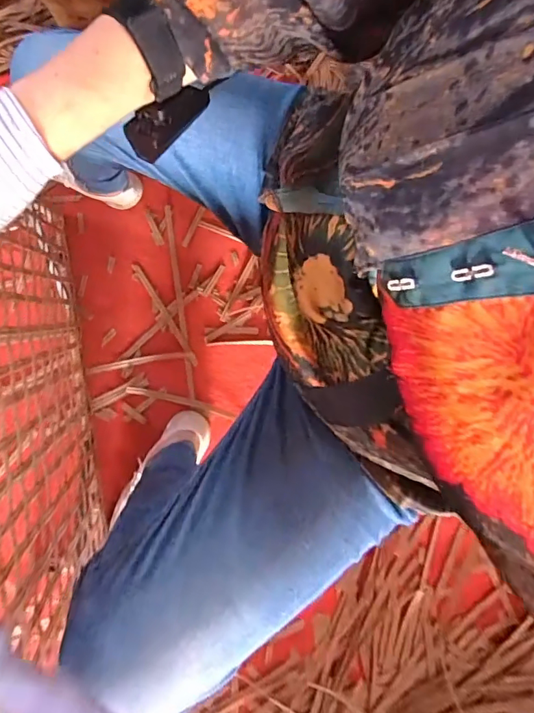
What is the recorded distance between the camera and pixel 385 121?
0.225m

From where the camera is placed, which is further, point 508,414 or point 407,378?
point 407,378

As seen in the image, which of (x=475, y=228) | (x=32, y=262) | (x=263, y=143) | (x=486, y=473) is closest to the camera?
(x=475, y=228)

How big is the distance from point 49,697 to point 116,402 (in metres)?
0.660

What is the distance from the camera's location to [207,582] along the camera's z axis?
47.4 centimetres

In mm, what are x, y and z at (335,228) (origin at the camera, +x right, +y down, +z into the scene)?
(48, -95, 321)

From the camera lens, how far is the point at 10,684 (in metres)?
0.292

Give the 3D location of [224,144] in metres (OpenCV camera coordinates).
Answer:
(-0.042, -0.220, 0.428)

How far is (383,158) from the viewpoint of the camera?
0.749ft

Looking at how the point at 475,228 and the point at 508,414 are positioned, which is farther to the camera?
the point at 508,414

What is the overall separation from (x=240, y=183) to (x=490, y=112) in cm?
31.8

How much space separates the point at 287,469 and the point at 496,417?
287 mm

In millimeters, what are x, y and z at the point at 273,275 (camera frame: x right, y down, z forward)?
(4, -79, 414)

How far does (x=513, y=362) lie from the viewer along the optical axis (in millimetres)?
224

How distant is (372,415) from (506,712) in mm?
957

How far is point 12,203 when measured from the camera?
0.783 feet

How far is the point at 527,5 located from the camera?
160mm

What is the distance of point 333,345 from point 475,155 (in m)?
0.174

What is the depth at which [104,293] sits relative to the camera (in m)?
0.905

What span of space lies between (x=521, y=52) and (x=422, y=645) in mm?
1109

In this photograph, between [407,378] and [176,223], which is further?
[176,223]

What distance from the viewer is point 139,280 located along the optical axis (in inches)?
35.19

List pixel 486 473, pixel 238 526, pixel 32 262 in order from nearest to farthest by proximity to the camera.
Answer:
1. pixel 486 473
2. pixel 238 526
3. pixel 32 262
